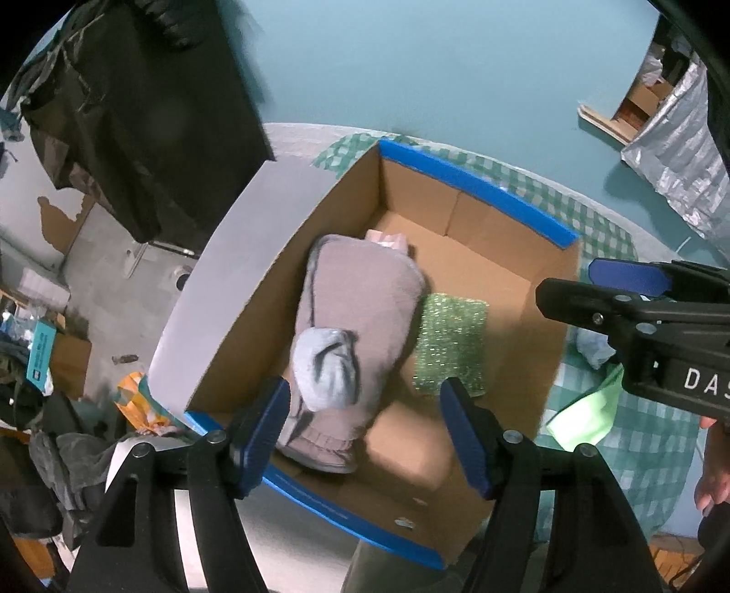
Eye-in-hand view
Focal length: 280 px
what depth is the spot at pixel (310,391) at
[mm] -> Maybe 190 mm.
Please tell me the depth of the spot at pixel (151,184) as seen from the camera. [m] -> It's about 0.519 m away.
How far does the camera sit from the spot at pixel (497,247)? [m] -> Approximately 0.289 m.
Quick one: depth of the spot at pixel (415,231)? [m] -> It's 0.333 m away.
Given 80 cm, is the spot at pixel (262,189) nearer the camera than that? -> Yes.
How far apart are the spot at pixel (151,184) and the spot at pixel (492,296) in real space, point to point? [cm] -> That's roughly 79.5 cm.
